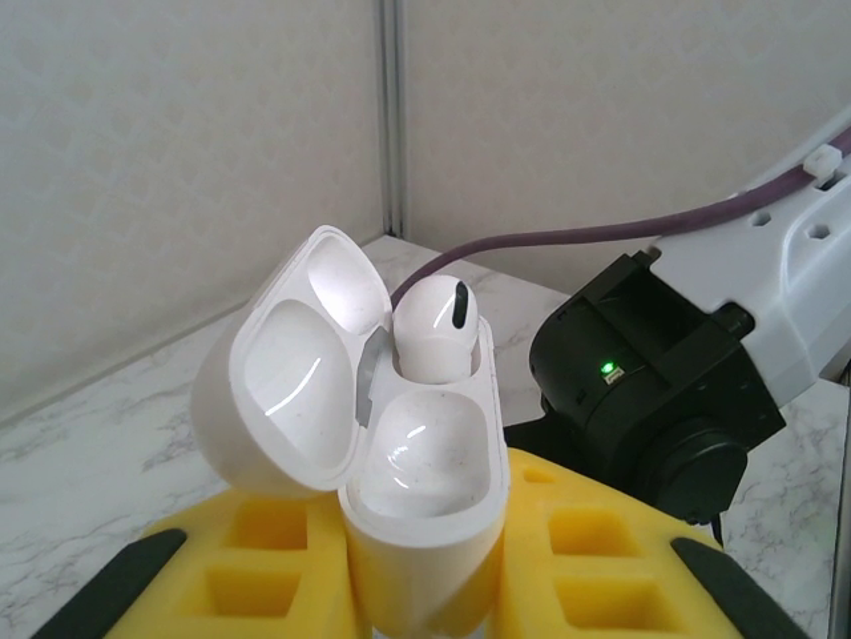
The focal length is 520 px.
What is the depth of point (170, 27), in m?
0.572
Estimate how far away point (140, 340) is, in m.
0.676
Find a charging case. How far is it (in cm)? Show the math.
Location: (306, 412)
Edges: (253, 300), (498, 540)
Apparent size = sqrt((498 - 253)^2 + (540 - 300)^2) = 343 px
True size ≈ 4.5 cm
Depth = focal length * true size / apparent size = 520 * 4.5 / 343 = 6.8 cm
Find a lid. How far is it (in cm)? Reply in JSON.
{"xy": [275, 412], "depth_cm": 6.5}
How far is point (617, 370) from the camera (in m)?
0.189
